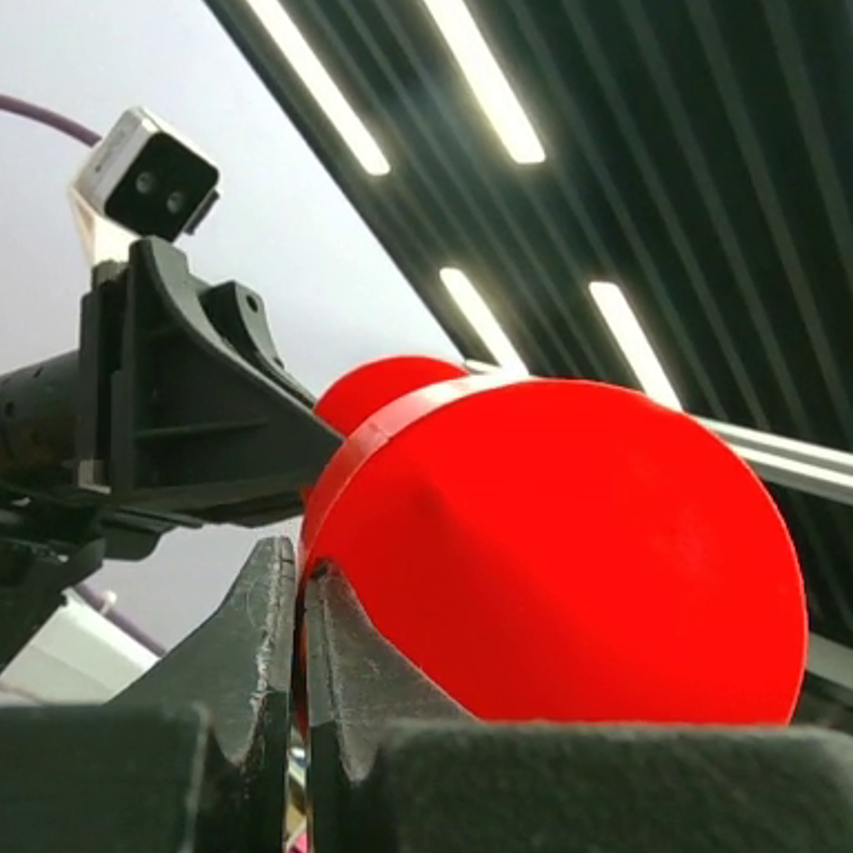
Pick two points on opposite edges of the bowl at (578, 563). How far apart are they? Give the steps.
Actual size ≈ 8.7 cm
Edge pixels: (303, 546), (796, 555)
Apparent size = √((796 - 303)² + (555 - 546)²) = 493 px
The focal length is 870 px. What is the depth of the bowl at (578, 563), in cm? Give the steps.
Distance = focal length · actual size / apparent size = 870 · 8.7 / 493 = 15.4 cm
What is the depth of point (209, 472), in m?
0.293
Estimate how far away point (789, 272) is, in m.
2.274
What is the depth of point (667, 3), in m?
1.887
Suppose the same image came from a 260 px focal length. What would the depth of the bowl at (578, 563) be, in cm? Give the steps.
Distance = focal length · actual size / apparent size = 260 · 8.7 / 493 = 4.6 cm
